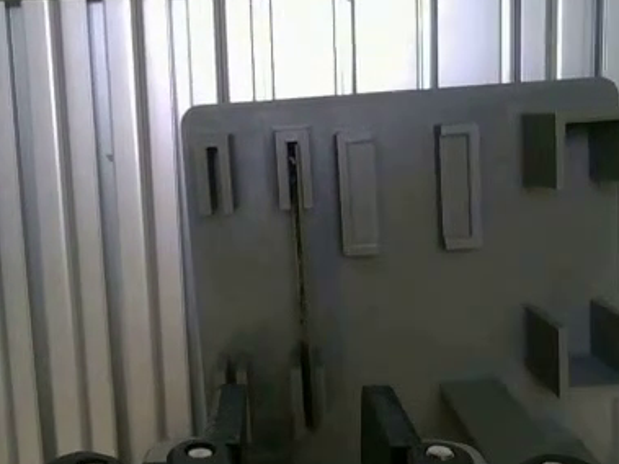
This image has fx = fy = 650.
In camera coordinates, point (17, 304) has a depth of 31.7 cm.
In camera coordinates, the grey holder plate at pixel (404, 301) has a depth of 32.1 cm.
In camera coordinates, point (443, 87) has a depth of 31.3 cm.
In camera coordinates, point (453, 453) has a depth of 11.0 cm.
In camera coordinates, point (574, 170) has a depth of 31.7 cm.
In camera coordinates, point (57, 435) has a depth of 32.8 cm.
